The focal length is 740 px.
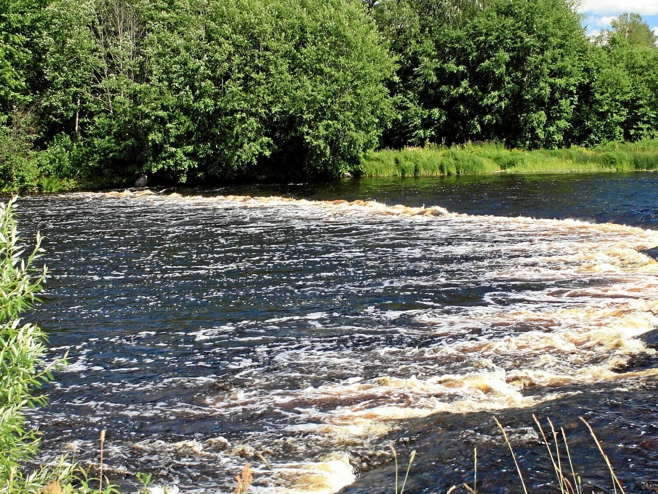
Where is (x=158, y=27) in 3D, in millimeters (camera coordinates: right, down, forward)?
(-10838, -13948, 47534)

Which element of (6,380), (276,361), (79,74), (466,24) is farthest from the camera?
(466,24)

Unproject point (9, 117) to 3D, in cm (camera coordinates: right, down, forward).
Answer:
(-1981, -801, 4660)

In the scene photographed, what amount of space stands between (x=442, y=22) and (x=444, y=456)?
5503cm

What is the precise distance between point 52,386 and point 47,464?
336cm

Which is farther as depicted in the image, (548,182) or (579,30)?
(579,30)

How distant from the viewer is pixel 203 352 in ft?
44.3

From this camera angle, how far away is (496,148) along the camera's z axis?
4996 centimetres

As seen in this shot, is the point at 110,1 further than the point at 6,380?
Yes

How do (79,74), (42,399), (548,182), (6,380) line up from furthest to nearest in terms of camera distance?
(79,74)
(548,182)
(42,399)
(6,380)

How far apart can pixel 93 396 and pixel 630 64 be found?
54.2m

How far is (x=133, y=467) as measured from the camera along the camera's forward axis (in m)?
8.86

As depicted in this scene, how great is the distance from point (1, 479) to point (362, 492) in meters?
3.74

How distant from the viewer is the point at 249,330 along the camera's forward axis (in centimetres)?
1483

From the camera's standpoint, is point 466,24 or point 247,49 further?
point 466,24

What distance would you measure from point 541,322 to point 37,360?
9633 mm

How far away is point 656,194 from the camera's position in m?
32.1

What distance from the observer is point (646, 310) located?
14.8 metres

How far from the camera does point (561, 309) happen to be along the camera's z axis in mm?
15020

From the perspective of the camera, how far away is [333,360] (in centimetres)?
1260

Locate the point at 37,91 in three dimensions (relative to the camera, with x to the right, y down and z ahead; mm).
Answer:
(-19278, -10262, 49697)

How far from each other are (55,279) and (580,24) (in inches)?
1832

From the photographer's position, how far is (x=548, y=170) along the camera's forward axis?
46.1m
